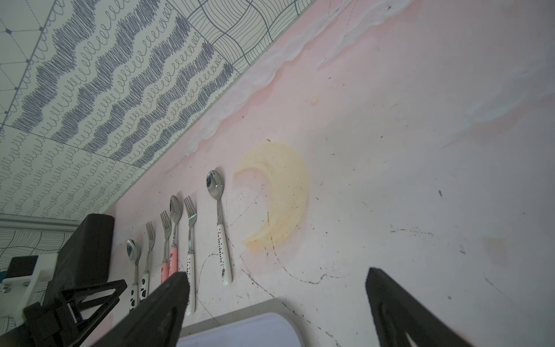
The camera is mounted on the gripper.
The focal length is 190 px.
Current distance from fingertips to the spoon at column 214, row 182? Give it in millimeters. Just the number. 270
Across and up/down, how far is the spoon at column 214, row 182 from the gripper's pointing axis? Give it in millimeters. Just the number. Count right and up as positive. -108, -83
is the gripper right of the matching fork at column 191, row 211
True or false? true
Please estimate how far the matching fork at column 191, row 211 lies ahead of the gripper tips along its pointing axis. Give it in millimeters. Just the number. 241
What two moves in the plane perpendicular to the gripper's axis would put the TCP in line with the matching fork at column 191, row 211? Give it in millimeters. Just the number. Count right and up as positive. -164, -148
